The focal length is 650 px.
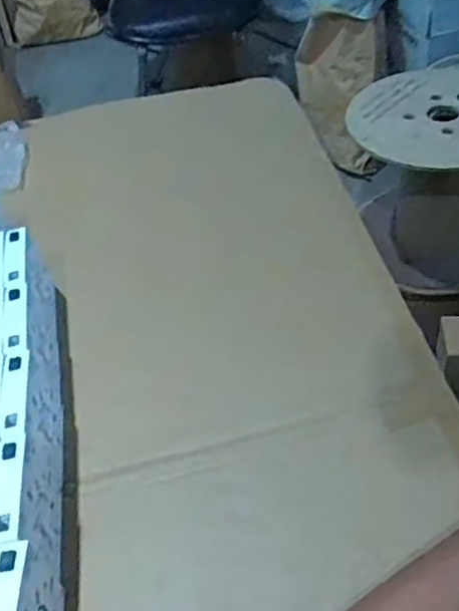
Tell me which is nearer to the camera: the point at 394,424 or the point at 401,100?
the point at 394,424

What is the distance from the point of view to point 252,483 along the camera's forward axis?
0.54m

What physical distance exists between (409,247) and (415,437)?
81.8 cm

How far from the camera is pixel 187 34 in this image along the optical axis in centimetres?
200.7

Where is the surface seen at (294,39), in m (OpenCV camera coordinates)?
(0.263, -1.066, 2.630)

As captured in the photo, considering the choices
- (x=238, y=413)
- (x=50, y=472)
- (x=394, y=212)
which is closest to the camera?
(x=50, y=472)

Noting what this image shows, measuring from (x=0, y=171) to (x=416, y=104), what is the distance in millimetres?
755

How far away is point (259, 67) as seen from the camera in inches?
105.54

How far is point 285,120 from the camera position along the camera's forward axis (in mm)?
1069

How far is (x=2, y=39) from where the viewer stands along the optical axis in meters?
2.59

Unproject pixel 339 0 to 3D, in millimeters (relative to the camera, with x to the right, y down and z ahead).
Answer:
(305, -841, 1804)

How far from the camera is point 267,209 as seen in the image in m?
1.25

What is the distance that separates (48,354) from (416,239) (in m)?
0.89

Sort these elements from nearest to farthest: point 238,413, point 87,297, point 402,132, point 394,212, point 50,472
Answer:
point 50,472
point 238,413
point 87,297
point 402,132
point 394,212

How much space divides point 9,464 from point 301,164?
83.8 centimetres

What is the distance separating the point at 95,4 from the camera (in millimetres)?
2580

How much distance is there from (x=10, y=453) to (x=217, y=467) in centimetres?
16.7

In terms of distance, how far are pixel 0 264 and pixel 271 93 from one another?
550 mm

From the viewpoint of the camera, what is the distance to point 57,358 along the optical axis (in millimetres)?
630

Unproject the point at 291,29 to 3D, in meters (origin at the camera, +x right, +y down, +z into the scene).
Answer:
(0.240, -1.059, 2.520)

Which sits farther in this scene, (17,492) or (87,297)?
(87,297)

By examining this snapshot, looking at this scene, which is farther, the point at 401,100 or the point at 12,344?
the point at 401,100

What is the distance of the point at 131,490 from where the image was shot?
0.55m
